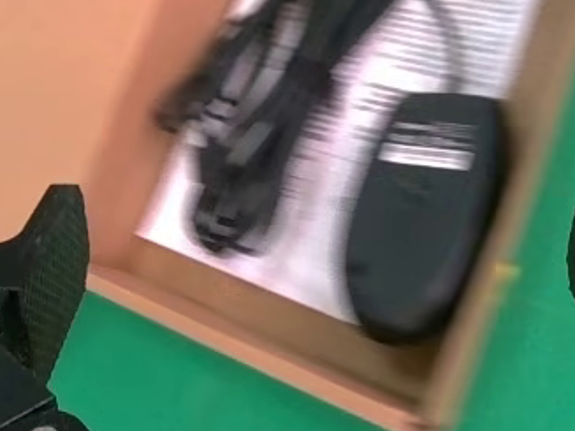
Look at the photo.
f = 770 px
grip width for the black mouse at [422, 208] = 5 cm
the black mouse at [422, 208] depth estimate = 29 cm
